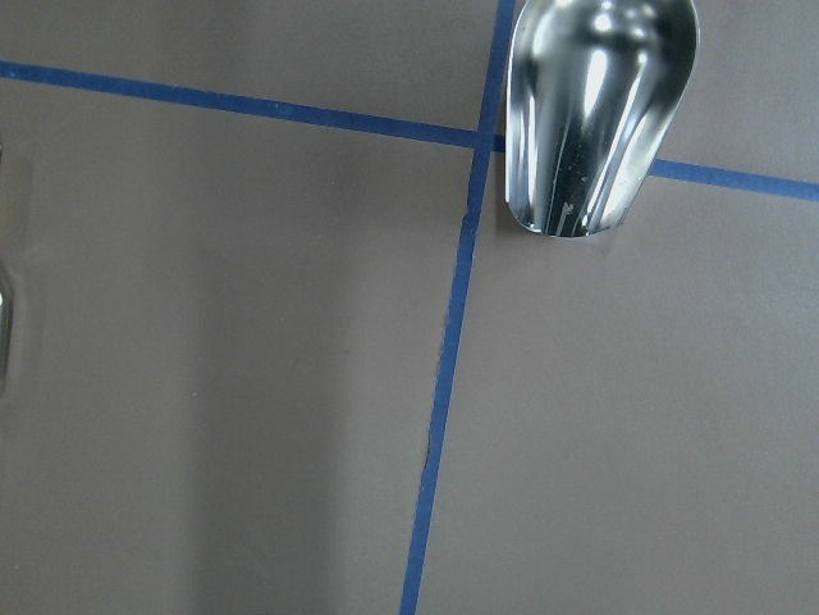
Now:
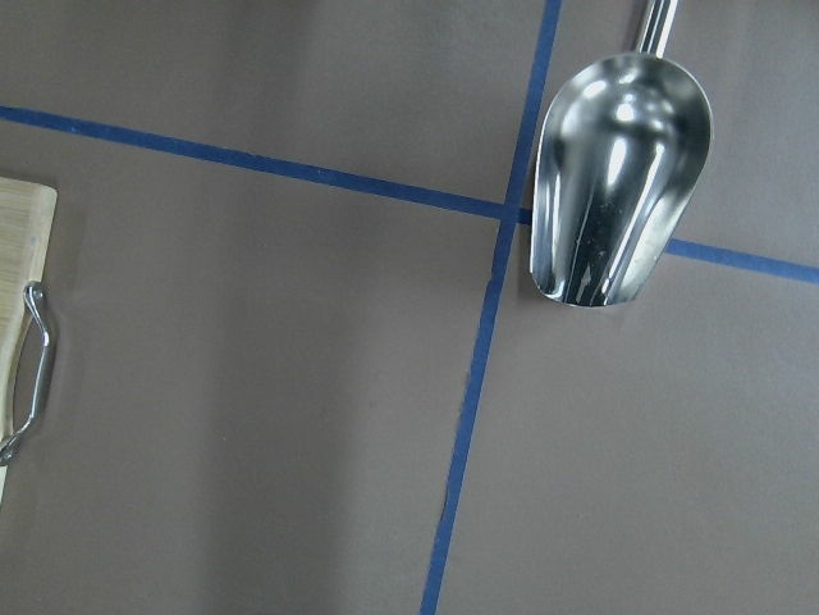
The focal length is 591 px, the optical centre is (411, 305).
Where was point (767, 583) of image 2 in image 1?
[766, 517]
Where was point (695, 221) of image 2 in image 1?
[683, 139]
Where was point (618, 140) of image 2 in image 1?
[597, 53]
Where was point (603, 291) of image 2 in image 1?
[585, 219]
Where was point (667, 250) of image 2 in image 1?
[653, 171]
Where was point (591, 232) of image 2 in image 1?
[571, 157]
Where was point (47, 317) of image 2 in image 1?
[1, 276]
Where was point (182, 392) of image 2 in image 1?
[148, 349]
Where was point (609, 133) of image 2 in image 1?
[587, 46]
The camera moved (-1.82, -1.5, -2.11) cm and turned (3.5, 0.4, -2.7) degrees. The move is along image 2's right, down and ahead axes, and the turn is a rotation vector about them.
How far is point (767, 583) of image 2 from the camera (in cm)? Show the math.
Same point in image 1: (766, 517)
Lens distortion: small
Corrected for the turn = (766, 517) rotated by (-3.5, -0.4, 2.7) degrees = (758, 575)
Shift in x = 758 − 767 = -9 px, too small to triangulate
Depth ≈ 38.3 cm
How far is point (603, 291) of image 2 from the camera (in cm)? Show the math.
Same point in image 1: (585, 219)
Lens distortion: small
Corrected for the turn = (585, 219) rotated by (-3.5, -0.4, 2.7) degrees = (582, 264)
Shift in y = 264 − 291 = -27 px
Pixels from centre = 264 − 305 = -41 px
Depth = (focal length × move down − pixels from centre × move ahead) ÷ shift = (591 × (-1.5) − (-41) × (-2.11)) ÷ (-27) = (-886.5 − 86.51) ÷ (-27) = -973.01 ÷ (-27) = 36.0 cm
